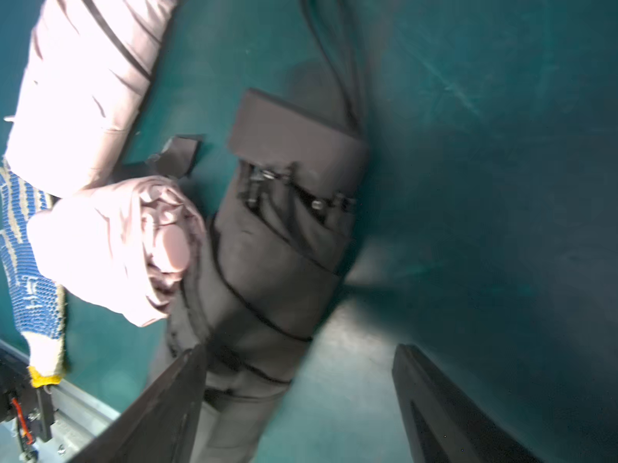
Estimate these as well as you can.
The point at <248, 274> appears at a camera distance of 3.8 in.
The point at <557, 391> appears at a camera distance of 3.9 in.
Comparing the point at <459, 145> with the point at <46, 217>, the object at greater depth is the point at <46, 217>.
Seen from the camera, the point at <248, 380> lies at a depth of 4.1 in.
